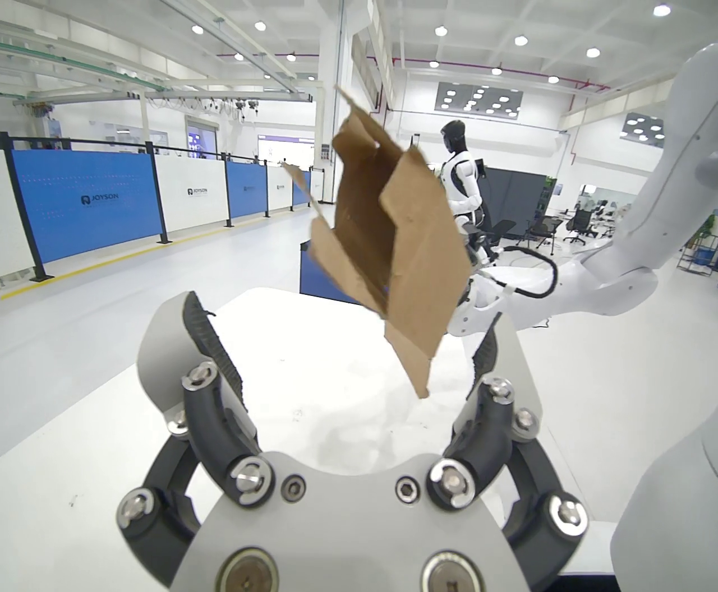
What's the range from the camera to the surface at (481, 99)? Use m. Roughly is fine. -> Roughly 5.9 m.
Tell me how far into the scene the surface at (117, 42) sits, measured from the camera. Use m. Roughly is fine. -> Roughly 4.0 m.
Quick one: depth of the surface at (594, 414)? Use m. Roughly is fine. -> Roughly 1.4 m.
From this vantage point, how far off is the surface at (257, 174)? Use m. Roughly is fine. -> Roughly 4.6 m.
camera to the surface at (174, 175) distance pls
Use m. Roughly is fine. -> Roughly 3.2 m.
